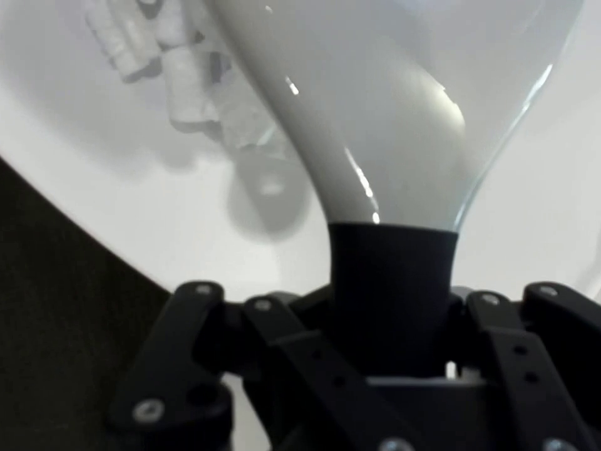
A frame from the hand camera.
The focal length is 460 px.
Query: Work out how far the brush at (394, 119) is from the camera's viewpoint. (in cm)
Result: Somewhere near 12.6 centimetres.
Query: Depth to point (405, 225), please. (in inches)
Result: 4.9 inches from the camera.
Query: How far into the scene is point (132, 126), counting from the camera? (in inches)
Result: I'd say 7.8 inches.
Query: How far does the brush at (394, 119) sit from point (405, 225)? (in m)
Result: About 0.029 metres, straight-line.
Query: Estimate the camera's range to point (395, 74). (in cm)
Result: Depth: 12.6 centimetres.
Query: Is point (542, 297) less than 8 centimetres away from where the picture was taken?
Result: no
